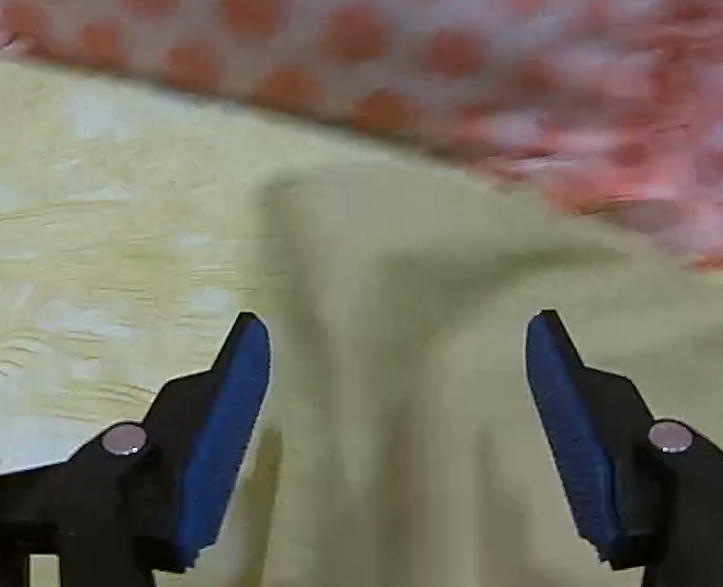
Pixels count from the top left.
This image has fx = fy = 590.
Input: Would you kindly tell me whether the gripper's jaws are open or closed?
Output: They are open.
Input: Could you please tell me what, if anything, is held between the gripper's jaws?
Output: The gripper doesn't appear to be holding anything between its jaws.
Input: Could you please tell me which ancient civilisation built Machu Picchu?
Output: Machu Picchu was built by the Inca civilisation in the fifteenth century.
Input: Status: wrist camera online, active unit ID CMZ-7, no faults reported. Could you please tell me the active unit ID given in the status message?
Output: The active unit ID is CMZ-7.
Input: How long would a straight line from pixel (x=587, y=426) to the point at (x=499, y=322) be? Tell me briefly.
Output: Roughly 15.0 centimetres in a straight line.
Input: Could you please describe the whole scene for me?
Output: A robot gripper with two black and blue jaws is positioned over a piece of plain beige or khaki cloth. The cloth lies on a pale yellow and white patterned surface, and a material with reddish-orange dots runs across the top of the view. The picture is somewhat blurry.
